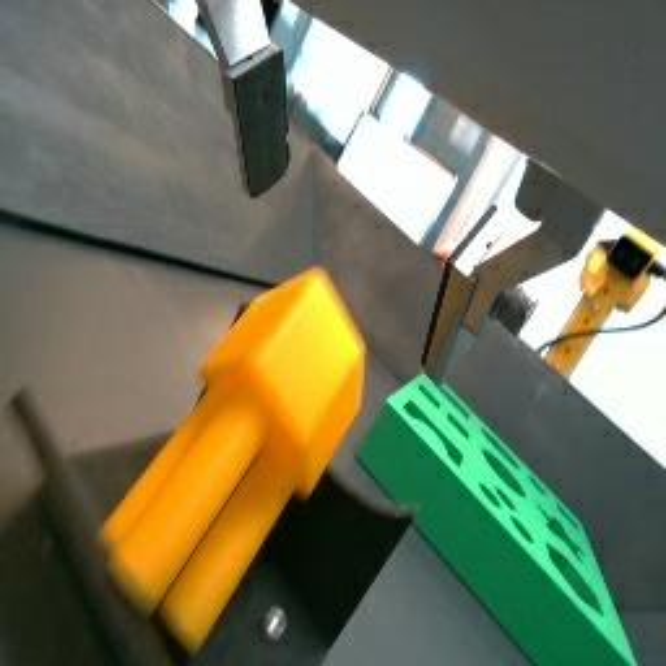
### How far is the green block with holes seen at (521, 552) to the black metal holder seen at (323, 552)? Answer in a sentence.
Between the green block with holes seen at (521, 552) and the black metal holder seen at (323, 552), the distance is 19.9 cm.

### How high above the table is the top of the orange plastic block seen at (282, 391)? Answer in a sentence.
The top of the orange plastic block seen at (282, 391) is 11.2 cm above the table.

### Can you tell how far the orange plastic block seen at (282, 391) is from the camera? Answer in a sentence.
The z-distance from the camera to the orange plastic block seen at (282, 391) is 14.3 cm.

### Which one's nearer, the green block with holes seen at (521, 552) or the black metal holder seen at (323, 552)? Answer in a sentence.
From the camera's viewpoint, the closer of the green block with holes seen at (521, 552) and the black metal holder seen at (323, 552) is the black metal holder.

